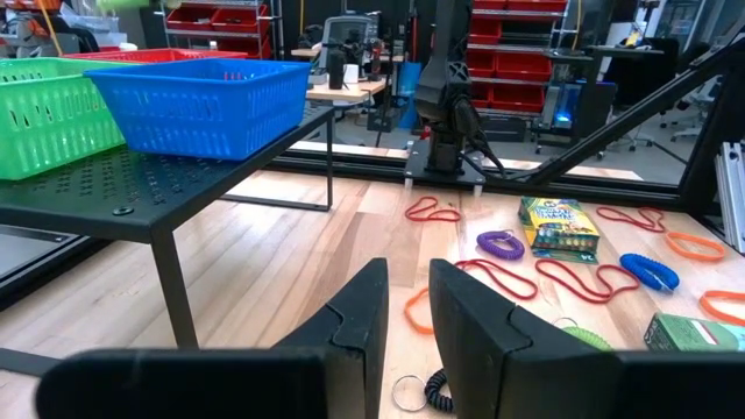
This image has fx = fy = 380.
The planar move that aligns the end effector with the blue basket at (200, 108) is 12.4 cm left and 3.6 cm up.
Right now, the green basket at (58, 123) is 25.6 cm from the gripper tips.
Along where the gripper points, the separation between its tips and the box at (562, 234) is 30.0 cm.
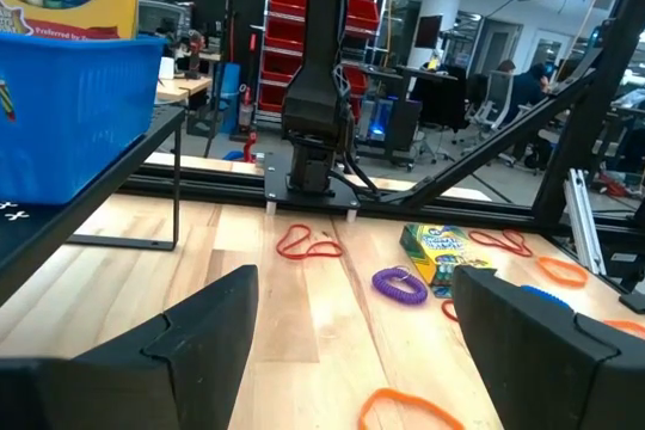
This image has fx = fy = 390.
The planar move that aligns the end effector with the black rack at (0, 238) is 10.9 cm left and 1.0 cm up.
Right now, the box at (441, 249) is 34.2 cm from the gripper tips.
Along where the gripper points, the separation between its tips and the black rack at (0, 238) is 1.1 cm.
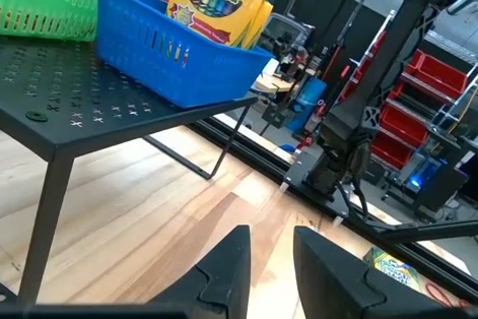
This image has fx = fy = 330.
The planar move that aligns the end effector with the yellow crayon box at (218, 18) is 3.3 cm left and 9.5 cm up.
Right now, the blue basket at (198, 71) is 16.9 cm from the gripper tips.
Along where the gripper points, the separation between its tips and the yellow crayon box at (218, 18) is 22.4 cm.
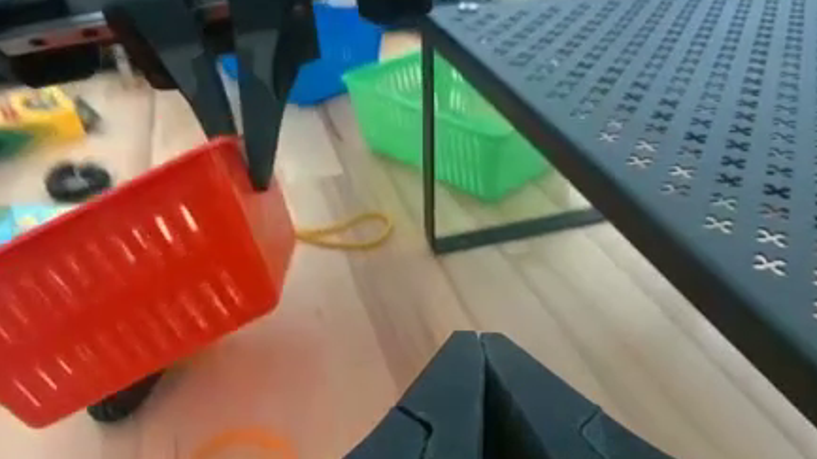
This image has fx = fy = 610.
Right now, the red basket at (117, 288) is 12.9 cm from the gripper tips.
